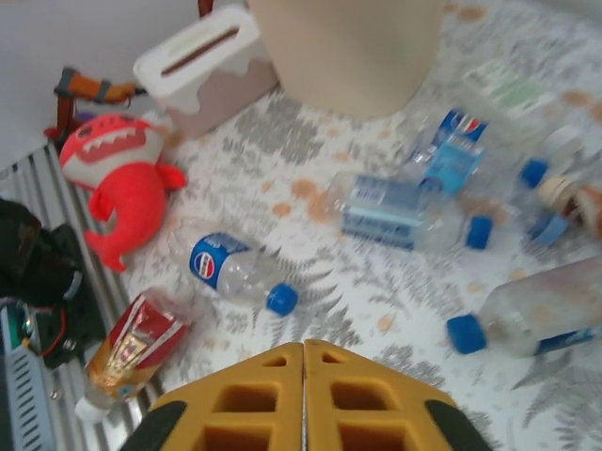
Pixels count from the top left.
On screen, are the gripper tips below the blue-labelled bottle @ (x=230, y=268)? Yes.
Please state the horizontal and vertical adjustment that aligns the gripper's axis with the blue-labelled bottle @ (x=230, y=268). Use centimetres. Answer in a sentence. Aligning the claw with the blue-labelled bottle @ (x=230, y=268) in the gripper's own frame takes 7 centimetres to the left and 13 centimetres down.
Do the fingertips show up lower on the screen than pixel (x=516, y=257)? Yes.
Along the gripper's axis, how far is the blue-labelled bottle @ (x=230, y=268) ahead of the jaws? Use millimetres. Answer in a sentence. The remaining forward travel before the fingers are even with the blue-labelled bottle @ (x=230, y=268) is 239 millimetres.
